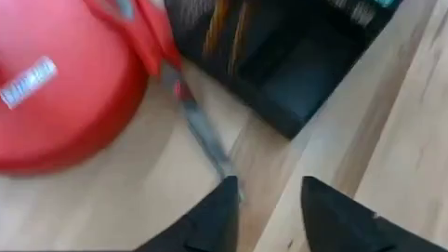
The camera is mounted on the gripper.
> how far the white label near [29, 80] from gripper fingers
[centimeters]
16.1 centimeters
